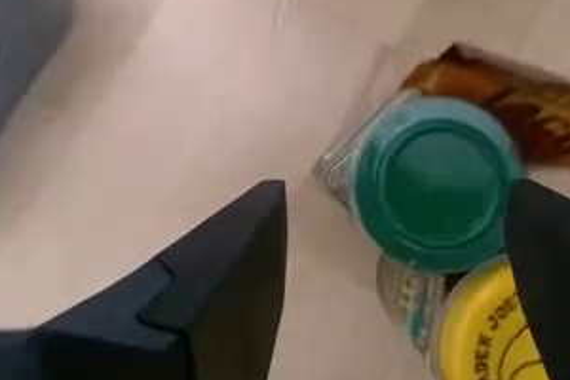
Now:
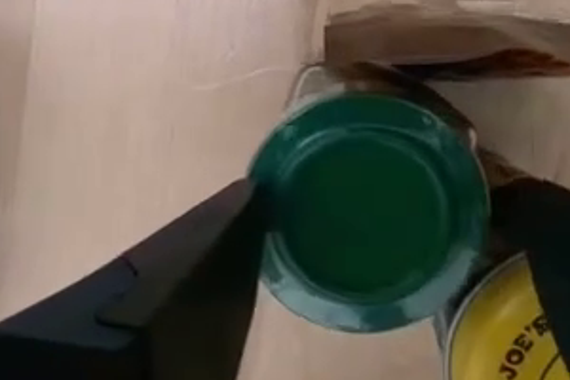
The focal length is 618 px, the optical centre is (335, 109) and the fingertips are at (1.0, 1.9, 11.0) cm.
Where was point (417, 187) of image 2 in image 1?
[470, 167]
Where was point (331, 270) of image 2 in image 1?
[405, 217]
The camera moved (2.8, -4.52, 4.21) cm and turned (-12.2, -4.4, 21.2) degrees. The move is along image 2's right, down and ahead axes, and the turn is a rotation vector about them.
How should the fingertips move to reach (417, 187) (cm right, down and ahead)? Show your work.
In image 1: (470, 167)
Lens distortion: small
Without the rotation = (470, 167) rotated by (12.2, 4.4, -21.2) degrees = (509, -26)
Parallax in y = -26 - 187 = -213 px
Pixels from centre = -26 - 109 = -135 px
Depth = (focal length * move down - pixels from centre * move ahead) / parallax = (618 * (-4.52) - (-135) * 4.21) / (-213) = (-2793.36 - (-568.35)) / (-213) = -2225.01 / (-213) = 10.4 cm
Right of the camera = (x - centre x) * depth / focal length = (417 - 335) * 10.4 / 618 = 1.4 cm
Down from the camera = (y - centre y) * depth / focal length = (187 - 109) * 10.4 / 618 = 1.3 cm
From the fingertips = (right, down, depth) - fingertips = (1.4, 1.3, 10.4) - (1.0, 1.9, 11.0) = (0.4, -0.6, -0.6) cm
Between the fingers? yes
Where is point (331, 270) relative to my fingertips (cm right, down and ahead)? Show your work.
In image 1: (405, 217)
Lens distortion: small
Without the rotation = (405, 217) rotated by (12.2, 4.4, -21.2) degrees = (462, 46)
Parallax in y = 46 - 270 = -224 px
Pixels from centre = 46 - 109 = -63 px
Depth = (focal length * move down - pixels from centre * move ahead) / parallax = (618 * (-4.52) - (-63) * 4.21) / (-224) = (-2793.36 - (-265.23)) / (-224) = -2528.13 / (-224) = 11.3 cm
Right of the camera = (x - centre x) * depth / focal length = (331 - 335) * 11.3 / 618 = -0.1 cm
Down from the camera = (y - centre y) * depth / focal length = (270 - 109) * 11.3 / 618 = 2.9 cm
From the fingertips = (right, down, depth) - fingertips = (-0.1, 2.9, 11.3) - (1.0, 1.9, 11.0) = (-1.1, 1.0, 0.3) cm
Between the fingers? maybe
